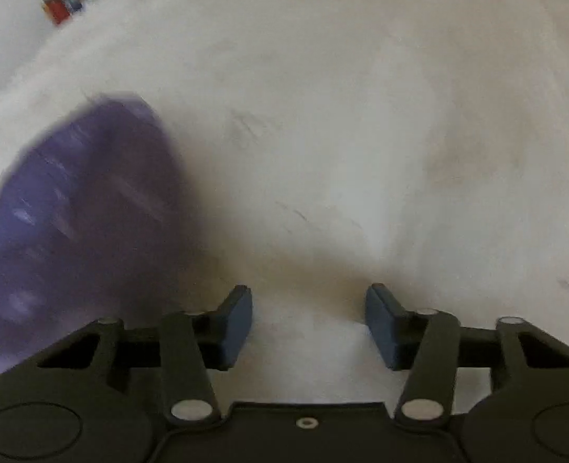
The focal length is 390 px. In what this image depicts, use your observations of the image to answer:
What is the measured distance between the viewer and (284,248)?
0.156 metres

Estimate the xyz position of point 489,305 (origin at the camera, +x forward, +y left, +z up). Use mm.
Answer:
(112, -66, -25)

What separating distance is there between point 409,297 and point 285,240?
0.182ft

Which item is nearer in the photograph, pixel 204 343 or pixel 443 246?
pixel 204 343

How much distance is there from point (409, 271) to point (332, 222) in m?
0.038

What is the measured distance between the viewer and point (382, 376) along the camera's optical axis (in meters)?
0.109

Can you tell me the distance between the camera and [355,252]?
14.3 cm

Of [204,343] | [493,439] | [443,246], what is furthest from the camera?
[443,246]

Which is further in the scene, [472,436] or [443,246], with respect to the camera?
[443,246]

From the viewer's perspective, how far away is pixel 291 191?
0.170 metres

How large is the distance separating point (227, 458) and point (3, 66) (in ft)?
4.918

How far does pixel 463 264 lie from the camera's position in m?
0.123

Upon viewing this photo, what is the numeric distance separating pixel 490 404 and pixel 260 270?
0.361 ft

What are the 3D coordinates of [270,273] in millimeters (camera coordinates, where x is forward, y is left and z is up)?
(153, 5, -17)

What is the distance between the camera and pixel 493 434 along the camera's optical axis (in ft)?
0.157

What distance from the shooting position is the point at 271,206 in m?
0.169

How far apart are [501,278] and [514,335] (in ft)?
0.148

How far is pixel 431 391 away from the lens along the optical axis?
61mm

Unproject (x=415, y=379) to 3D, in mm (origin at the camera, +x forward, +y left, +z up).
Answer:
(65, -24, -28)

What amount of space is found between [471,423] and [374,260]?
0.090 m

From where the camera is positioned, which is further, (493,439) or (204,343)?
(204,343)

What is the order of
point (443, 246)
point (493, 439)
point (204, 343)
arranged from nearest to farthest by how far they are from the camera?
point (493, 439) < point (204, 343) < point (443, 246)

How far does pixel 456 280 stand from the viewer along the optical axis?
122 millimetres
